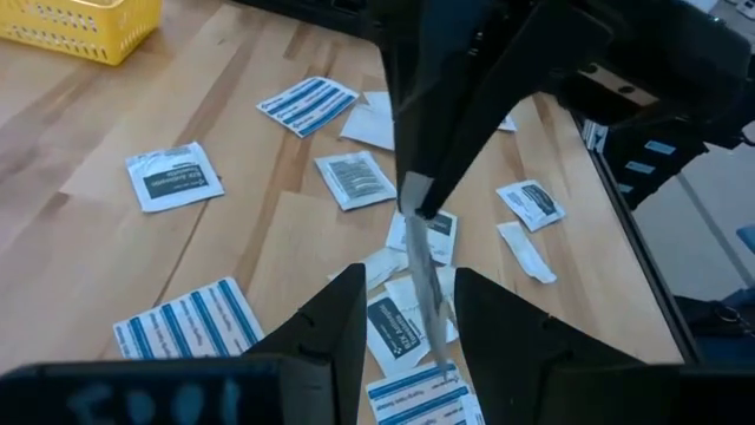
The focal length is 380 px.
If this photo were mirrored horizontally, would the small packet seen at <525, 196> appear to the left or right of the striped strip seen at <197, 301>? Left.
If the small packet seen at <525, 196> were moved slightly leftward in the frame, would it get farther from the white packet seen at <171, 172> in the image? No.
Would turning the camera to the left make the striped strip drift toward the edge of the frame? No.
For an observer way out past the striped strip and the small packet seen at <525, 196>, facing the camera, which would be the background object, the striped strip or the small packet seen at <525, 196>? The striped strip.
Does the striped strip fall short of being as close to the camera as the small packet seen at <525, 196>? No.
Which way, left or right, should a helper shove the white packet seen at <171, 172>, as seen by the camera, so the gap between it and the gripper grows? Left.
